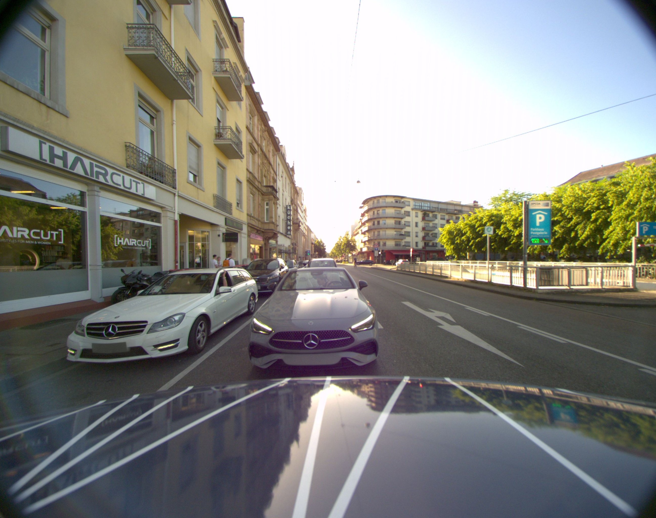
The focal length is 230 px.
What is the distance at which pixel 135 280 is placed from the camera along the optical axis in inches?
284

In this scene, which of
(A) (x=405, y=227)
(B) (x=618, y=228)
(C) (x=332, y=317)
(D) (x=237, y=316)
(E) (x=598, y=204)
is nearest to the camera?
(C) (x=332, y=317)

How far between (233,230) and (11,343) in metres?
12.5

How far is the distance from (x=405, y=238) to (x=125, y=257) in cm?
5891

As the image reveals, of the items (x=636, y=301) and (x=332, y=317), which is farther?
(x=636, y=301)

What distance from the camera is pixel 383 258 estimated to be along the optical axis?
62.0 m

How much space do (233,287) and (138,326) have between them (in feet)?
8.25

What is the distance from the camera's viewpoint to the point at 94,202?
261 inches

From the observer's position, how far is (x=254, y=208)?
69.8 feet

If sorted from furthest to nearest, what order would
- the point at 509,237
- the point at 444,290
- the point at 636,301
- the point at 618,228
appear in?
the point at 509,237 → the point at 618,228 → the point at 444,290 → the point at 636,301

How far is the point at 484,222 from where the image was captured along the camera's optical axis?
91.8 feet

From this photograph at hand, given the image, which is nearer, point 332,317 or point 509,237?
point 332,317

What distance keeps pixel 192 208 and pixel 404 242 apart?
5825 centimetres

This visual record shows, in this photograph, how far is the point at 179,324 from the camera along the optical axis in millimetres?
3639

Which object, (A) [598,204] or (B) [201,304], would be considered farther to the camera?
(A) [598,204]

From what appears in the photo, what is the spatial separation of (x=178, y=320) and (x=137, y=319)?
60 centimetres

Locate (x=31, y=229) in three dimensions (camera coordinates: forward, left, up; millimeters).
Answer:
(9216, 11936, 1294)

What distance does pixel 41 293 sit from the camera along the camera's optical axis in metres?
5.59

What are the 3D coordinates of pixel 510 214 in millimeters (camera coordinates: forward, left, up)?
(26464, -20845, 5415)

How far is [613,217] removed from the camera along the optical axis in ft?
50.2

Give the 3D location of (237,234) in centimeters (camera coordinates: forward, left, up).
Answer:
(1763, 703, 210)

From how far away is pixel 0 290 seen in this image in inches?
191

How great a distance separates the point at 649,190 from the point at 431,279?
42.9 feet
